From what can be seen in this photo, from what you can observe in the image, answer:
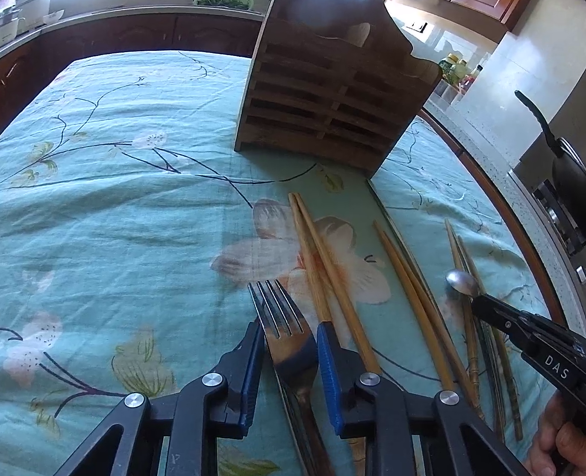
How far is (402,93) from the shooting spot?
184 mm

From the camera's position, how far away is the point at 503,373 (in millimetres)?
164

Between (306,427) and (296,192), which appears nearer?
(306,427)

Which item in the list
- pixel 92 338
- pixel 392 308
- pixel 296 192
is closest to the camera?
pixel 92 338

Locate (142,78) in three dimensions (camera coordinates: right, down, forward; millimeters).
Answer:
(-197, -220, 262)

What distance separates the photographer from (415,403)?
0.214 feet

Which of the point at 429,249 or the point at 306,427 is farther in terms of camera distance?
the point at 429,249

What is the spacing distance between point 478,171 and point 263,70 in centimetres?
52.5

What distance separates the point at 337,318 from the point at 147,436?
0.388 ft

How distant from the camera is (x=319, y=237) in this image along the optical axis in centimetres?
17.7

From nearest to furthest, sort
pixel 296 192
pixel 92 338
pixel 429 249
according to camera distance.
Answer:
1. pixel 92 338
2. pixel 296 192
3. pixel 429 249

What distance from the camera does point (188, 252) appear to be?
0.462 feet

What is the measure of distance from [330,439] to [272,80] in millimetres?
230

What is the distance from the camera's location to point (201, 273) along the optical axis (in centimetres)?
13.6

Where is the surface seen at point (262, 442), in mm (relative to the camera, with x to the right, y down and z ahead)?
(-14, 92, 92)

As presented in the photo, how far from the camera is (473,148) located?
46.4cm

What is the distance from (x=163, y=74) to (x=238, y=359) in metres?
0.37

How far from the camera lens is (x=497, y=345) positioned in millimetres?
182

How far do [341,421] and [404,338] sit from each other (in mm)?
112

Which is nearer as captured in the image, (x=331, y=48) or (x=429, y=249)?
(x=331, y=48)

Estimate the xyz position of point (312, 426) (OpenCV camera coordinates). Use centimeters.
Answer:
(1.0, 9.0, 10.3)

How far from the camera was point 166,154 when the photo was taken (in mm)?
184

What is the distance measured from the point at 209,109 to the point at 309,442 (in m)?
0.29
